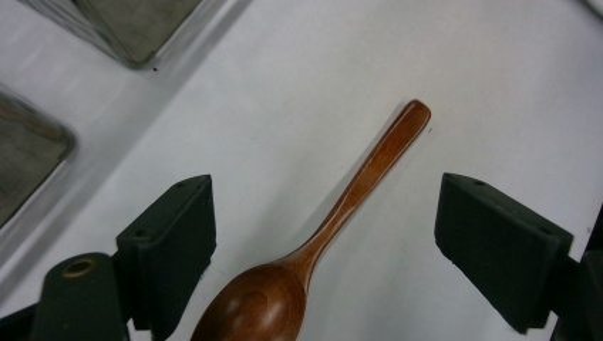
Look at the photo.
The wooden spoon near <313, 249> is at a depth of 153mm.
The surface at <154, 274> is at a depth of 63mm.
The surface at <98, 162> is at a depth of 158mm.
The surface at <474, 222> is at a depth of 82mm.
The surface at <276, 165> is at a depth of 167mm.
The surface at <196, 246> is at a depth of 83mm.
